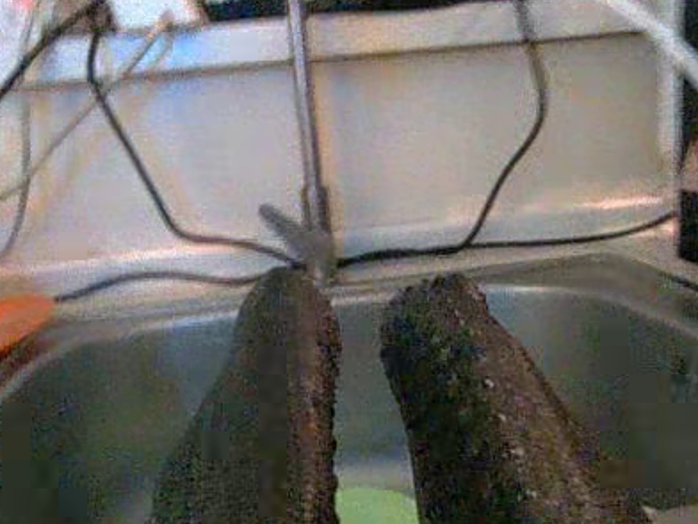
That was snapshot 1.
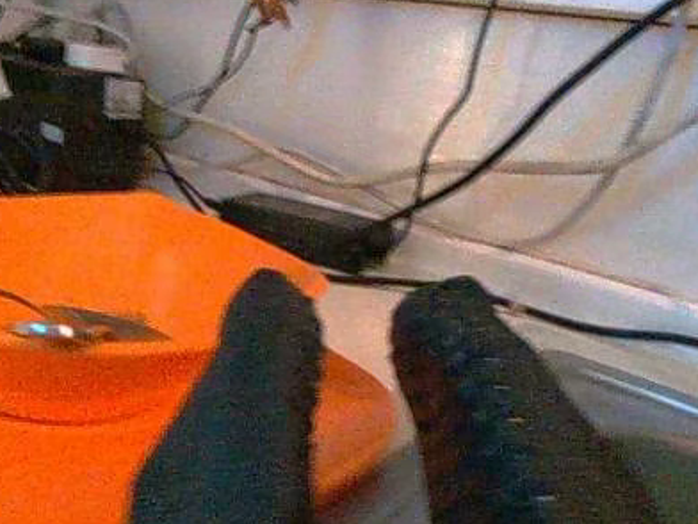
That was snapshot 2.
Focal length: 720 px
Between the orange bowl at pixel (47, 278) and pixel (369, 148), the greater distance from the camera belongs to pixel (369, 148).
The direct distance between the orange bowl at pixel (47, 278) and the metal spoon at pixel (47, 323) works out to 14 cm.
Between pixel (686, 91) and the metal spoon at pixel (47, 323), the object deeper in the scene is pixel (686, 91).
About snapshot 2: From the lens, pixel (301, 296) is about 9 cm away.
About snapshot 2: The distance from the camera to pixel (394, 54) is 55 cm.
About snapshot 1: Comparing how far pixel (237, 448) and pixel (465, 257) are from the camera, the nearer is pixel (237, 448).
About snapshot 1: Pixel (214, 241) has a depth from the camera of 63 cm.
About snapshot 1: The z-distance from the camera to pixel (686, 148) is 58 cm.
